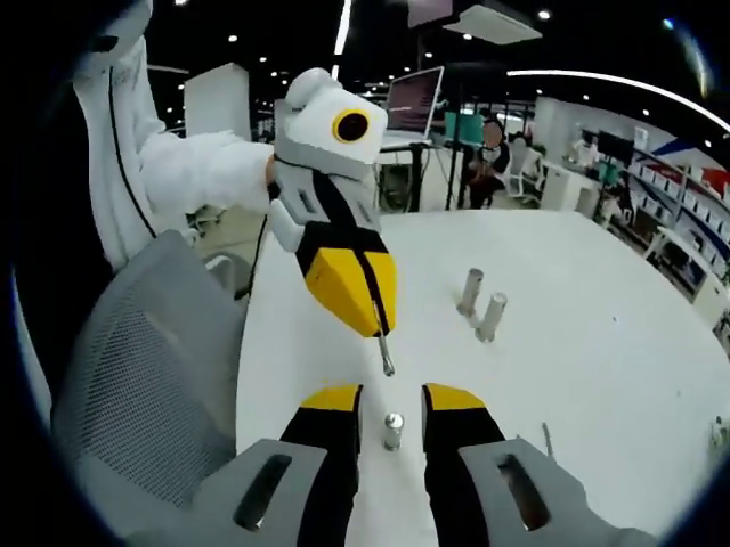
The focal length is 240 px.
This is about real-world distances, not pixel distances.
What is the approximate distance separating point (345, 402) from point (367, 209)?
13.2cm

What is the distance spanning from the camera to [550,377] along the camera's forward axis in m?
0.22

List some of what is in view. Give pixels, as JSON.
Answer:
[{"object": "grey mesh chair", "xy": [137, 376]}]

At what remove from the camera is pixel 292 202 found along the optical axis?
0.419ft

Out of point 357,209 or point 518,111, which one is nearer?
point 357,209

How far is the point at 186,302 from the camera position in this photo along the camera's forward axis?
0.22 metres

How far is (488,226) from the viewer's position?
551 millimetres

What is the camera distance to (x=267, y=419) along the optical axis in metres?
0.19

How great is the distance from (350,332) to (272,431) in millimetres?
152

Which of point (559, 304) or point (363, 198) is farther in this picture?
point (559, 304)

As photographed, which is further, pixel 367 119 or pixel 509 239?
pixel 509 239

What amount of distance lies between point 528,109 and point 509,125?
694 millimetres

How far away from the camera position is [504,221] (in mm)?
585

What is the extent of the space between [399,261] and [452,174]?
1666 mm

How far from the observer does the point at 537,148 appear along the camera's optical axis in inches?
118.45

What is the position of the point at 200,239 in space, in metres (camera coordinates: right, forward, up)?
(-2.260, 2.408, 0.490)

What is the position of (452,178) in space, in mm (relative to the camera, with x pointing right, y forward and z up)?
(584, 1778, 811)

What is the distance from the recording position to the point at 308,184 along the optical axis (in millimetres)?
148
